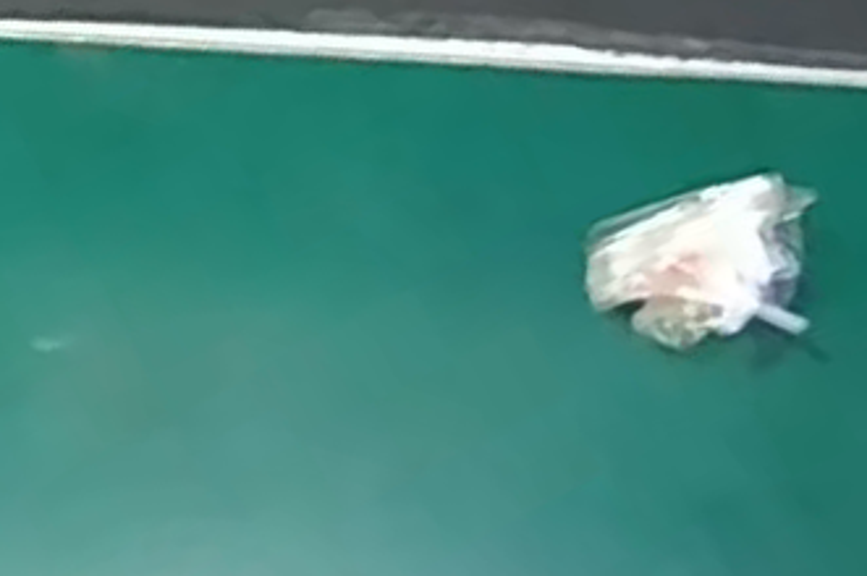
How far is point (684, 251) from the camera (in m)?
0.441
